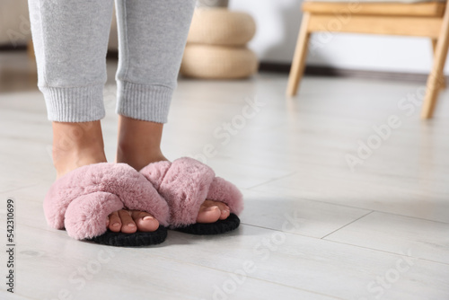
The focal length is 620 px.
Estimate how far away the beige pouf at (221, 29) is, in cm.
292.2
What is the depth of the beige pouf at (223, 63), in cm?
292.4
